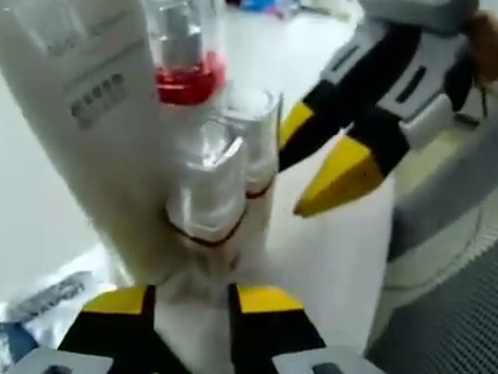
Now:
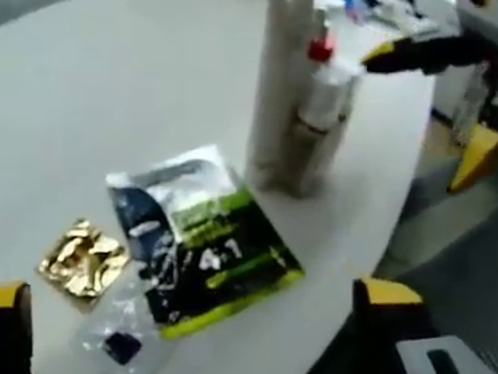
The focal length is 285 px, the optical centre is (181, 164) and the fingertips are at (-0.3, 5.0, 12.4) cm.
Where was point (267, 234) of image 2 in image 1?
out of view
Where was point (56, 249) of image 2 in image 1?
out of view
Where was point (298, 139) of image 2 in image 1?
[186, 250]
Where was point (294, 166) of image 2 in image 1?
[196, 279]
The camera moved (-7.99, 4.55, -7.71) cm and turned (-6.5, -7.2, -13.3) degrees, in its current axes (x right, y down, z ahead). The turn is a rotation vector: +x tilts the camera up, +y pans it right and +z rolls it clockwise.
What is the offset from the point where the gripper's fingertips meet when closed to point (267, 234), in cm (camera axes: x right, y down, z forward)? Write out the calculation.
Same point in image 1: out of view, so can't triangulate
Depth ≈ 21.9 cm
Right of the camera ≈ 7.0 cm
Down from the camera ≈ 5.7 cm
From the fingertips = (right, down, depth) − fingertips = (7.0, 5.7, 21.9) − (-0.3, 5.0, 12.4) = (7.3, 0.7, 9.5) cm
If I closed now, would that point be between the fingertips? no
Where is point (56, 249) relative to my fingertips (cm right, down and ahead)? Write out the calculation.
Same point in image 1: out of view, so can't triangulate
Depth ≈ 21.7 cm
Right of the camera ≈ -10.6 cm
Down from the camera ≈ 7.2 cm
From the fingertips = (right, down, depth) − fingertips = (-10.6, 7.2, 21.7) − (-0.3, 5.0, 12.4) = (-10.3, 2.2, 9.3) cm
If I closed now, would that point be between the fingertips? no
